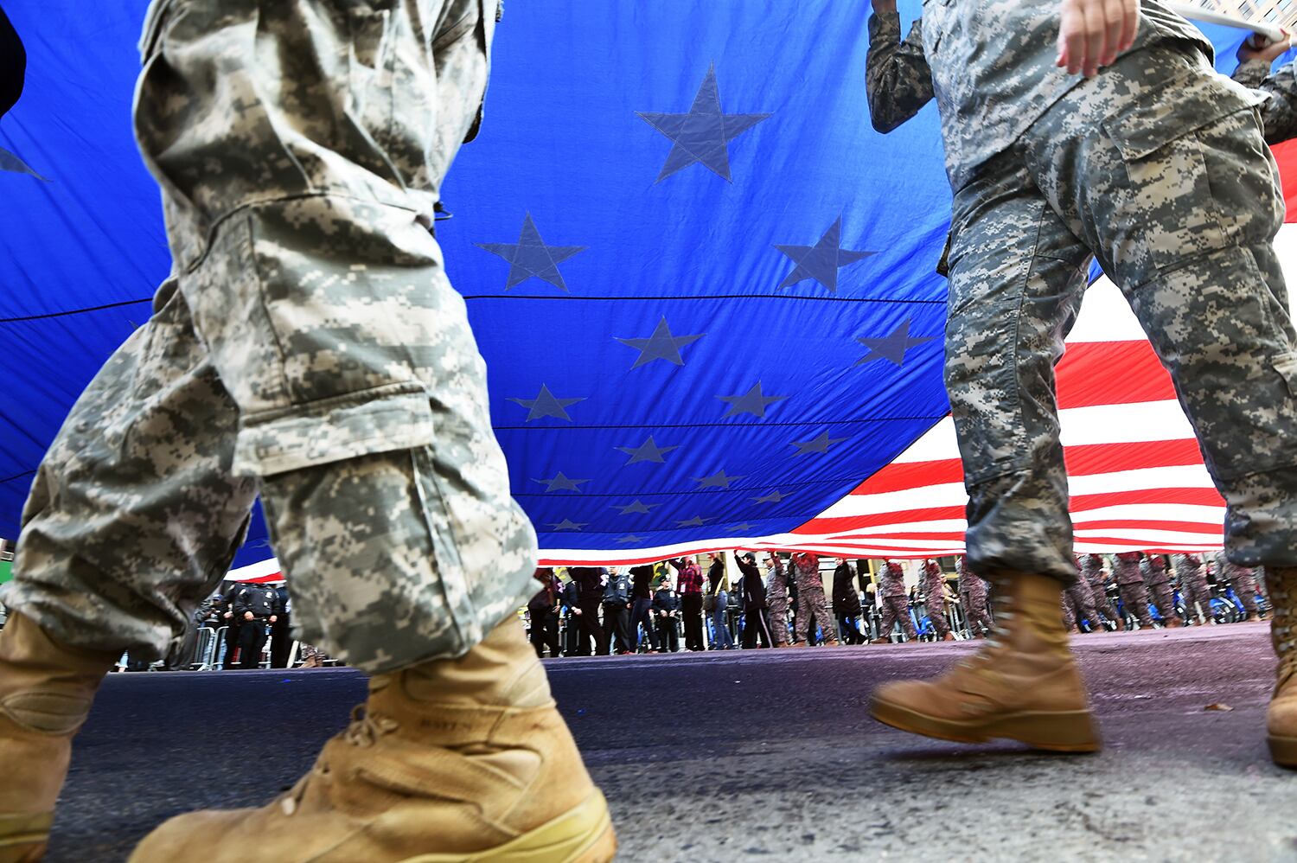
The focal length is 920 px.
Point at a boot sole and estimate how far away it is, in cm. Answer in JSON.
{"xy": [1001, 727], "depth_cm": 109.0}
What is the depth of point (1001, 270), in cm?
127.7
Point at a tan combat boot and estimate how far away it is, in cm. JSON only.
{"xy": [1004, 680], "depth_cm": 109.7}
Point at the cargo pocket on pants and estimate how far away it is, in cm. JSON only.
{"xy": [334, 431], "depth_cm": 66.5}
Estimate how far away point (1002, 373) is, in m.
1.236
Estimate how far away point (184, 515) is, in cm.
87.0
